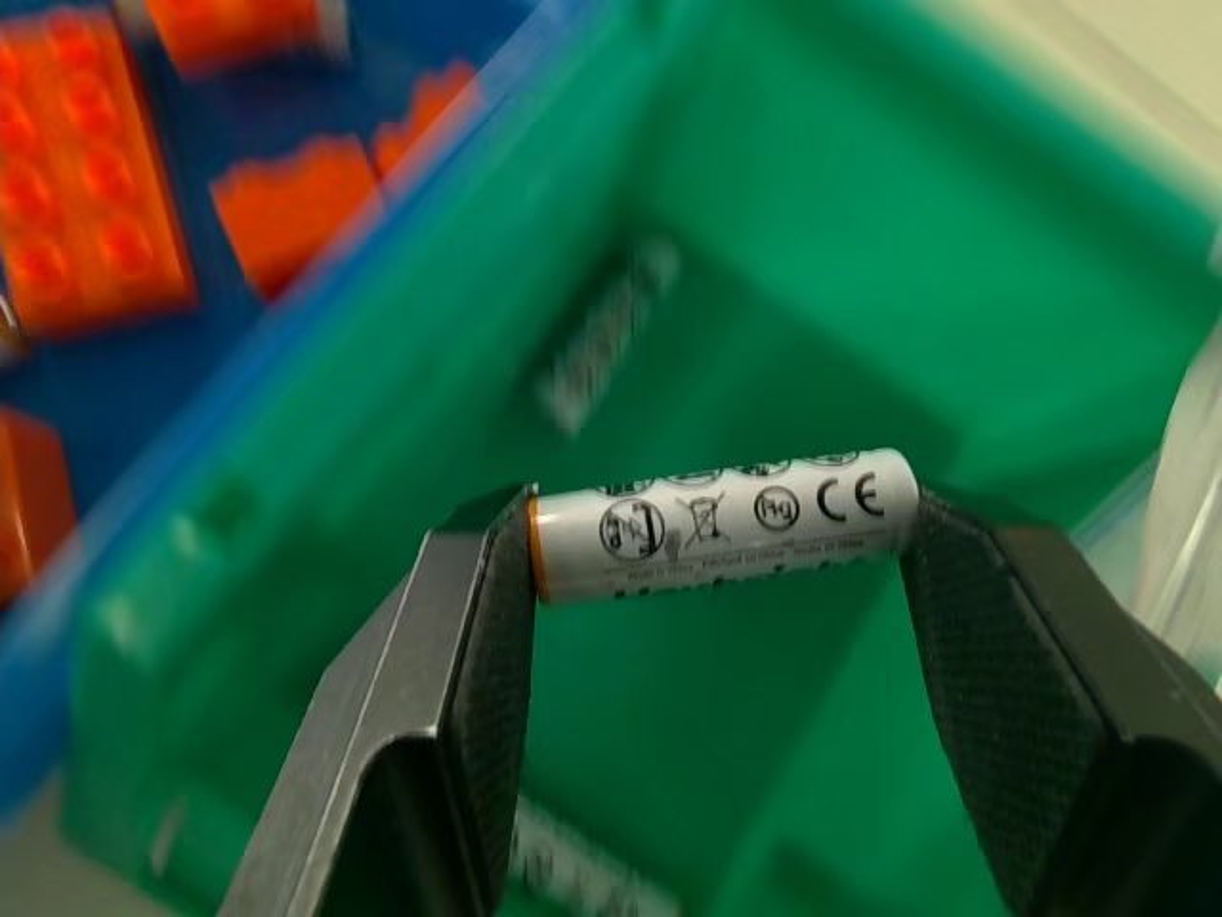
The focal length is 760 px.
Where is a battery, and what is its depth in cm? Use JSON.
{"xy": [770, 516], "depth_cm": 9.2}
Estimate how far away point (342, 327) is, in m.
0.094
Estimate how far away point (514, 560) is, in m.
0.085
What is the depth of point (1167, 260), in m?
0.125
